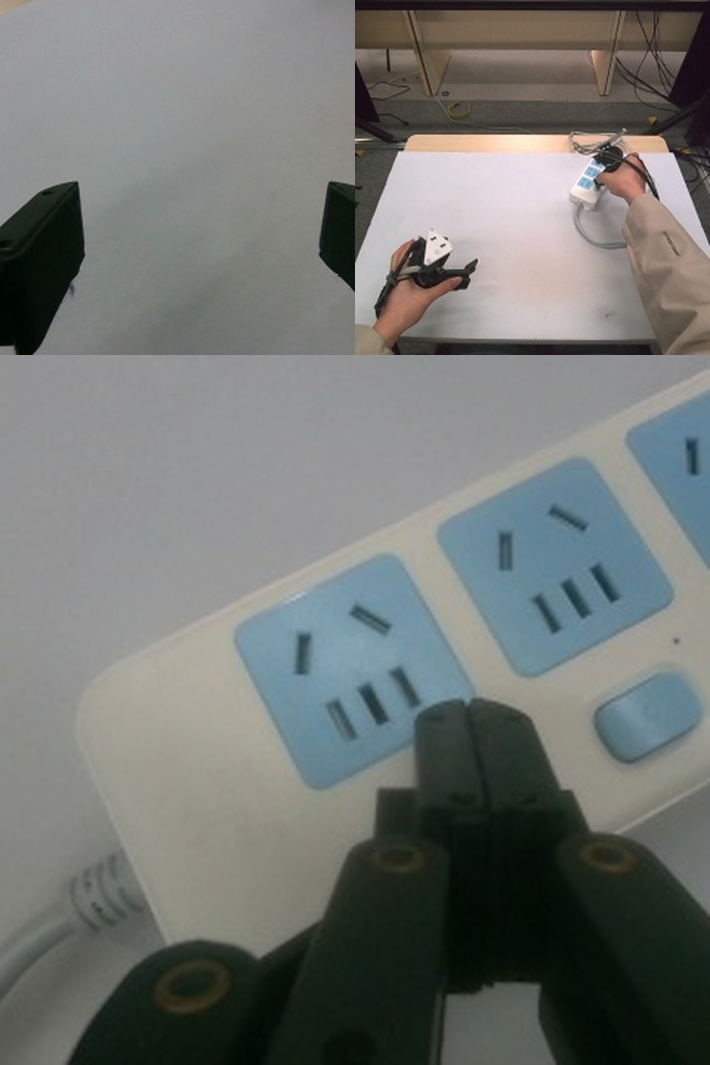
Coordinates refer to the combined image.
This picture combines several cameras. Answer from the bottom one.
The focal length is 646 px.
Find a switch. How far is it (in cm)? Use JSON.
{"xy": [646, 711], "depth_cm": 11.3}
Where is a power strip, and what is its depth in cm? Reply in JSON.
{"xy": [554, 604], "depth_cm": 11.8}
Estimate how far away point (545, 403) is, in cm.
16.0
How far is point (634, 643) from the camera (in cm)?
11.7
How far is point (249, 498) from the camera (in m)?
0.154
